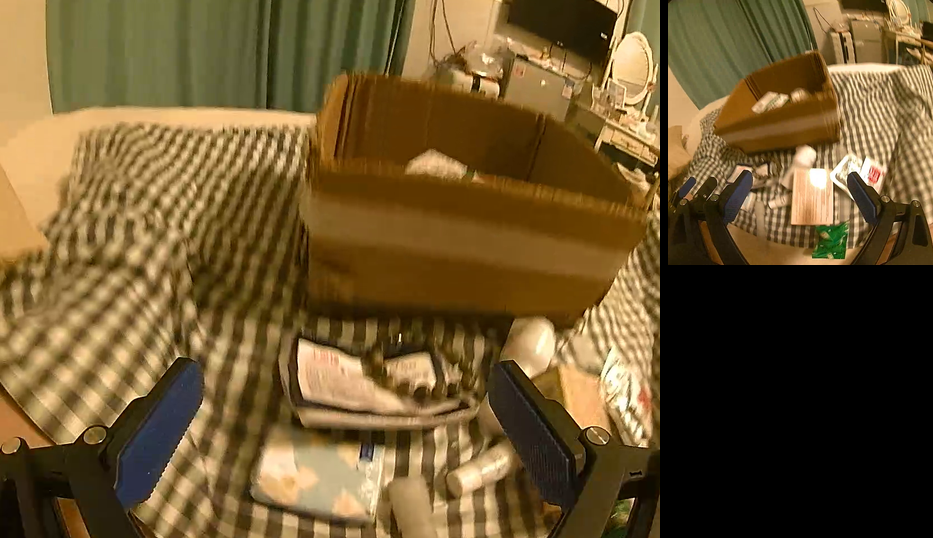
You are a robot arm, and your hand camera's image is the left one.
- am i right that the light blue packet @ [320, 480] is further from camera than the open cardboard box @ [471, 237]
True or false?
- False
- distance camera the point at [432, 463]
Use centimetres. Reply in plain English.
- Depth: 20 centimeters.
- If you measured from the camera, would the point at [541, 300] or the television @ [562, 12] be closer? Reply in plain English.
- The point at [541, 300], by the look of it.
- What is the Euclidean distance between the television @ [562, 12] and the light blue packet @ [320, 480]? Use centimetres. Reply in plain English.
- 237 centimeters
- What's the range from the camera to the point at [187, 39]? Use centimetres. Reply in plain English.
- Roughly 107 centimeters.
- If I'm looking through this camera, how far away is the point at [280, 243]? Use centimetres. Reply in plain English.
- I'd say 35 centimeters.
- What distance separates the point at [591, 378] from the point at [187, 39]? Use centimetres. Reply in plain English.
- Best guess: 153 centimeters.
